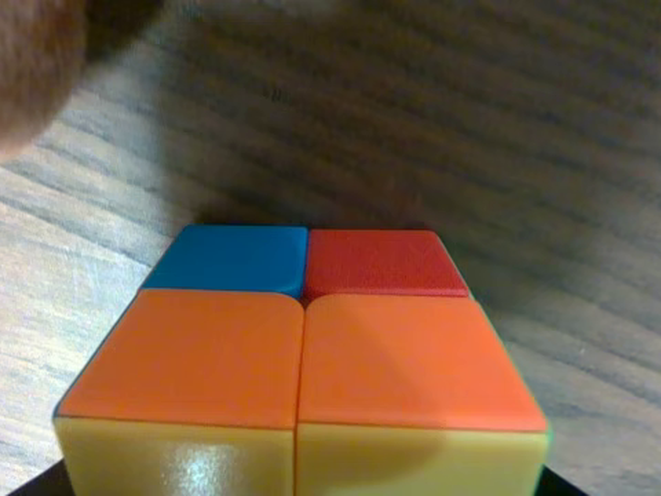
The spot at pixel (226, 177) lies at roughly 3.3 inches from the camera.
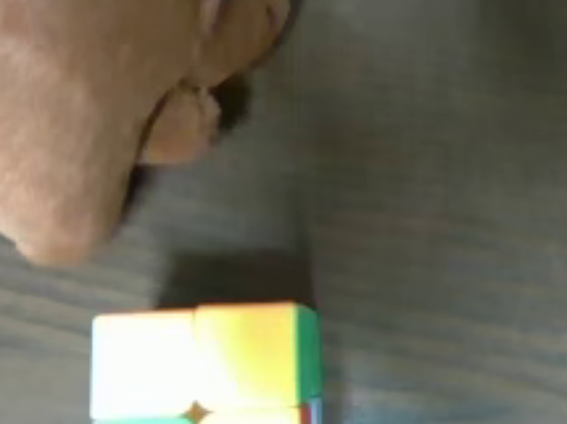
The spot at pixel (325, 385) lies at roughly 10.1 inches from the camera.
